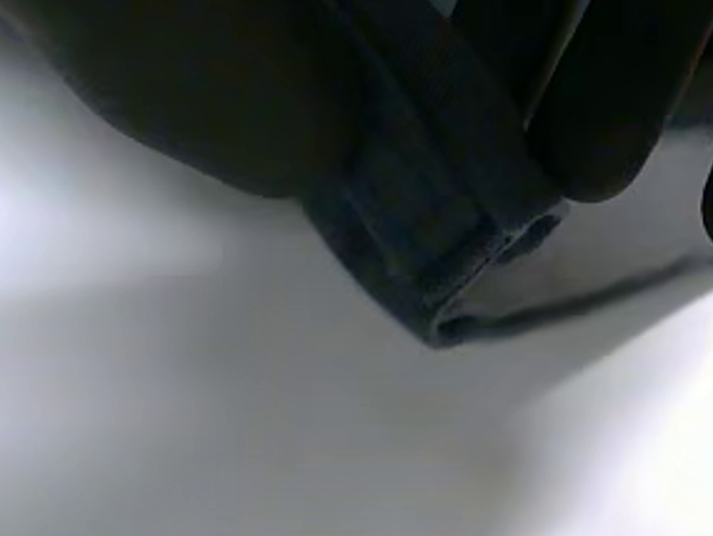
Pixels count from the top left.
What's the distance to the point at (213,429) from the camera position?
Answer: approximately 163 millimetres
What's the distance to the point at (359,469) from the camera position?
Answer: approximately 169 millimetres
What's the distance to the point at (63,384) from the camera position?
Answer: approximately 158 millimetres
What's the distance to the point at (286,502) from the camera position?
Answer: approximately 161 millimetres
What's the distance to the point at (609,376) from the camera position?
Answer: approximately 205 millimetres
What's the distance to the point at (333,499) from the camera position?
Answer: approximately 164 millimetres
